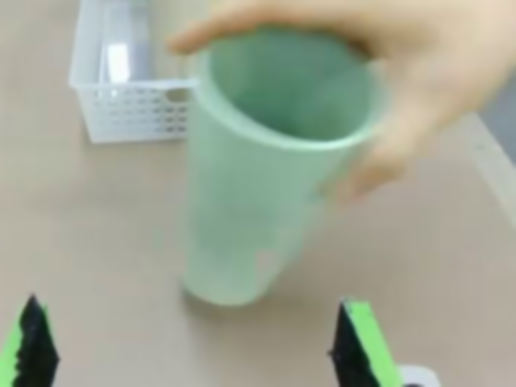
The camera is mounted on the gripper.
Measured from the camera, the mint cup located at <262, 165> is 20.7 centimeters away.
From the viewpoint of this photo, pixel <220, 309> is 36.3 centimeters away.
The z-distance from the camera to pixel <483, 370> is 35.1 centimeters.
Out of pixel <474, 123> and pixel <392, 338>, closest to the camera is pixel <392, 338>.
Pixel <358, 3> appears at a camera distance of 19.5 centimeters.
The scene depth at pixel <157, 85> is 40.3 centimeters.
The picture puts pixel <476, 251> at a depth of 42.1 centimeters.
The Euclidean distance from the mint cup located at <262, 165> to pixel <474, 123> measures 190.9 centimeters.
